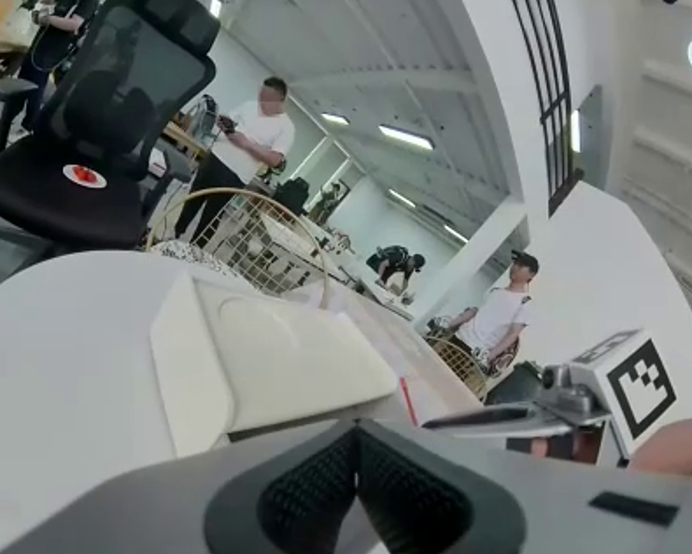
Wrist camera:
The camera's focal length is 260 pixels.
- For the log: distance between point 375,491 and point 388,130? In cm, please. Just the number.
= 428
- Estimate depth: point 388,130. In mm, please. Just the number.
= 3662
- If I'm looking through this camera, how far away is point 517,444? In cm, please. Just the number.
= 14
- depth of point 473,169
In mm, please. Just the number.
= 3358
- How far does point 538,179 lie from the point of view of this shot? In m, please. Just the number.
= 2.47
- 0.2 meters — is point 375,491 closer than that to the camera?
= Yep.
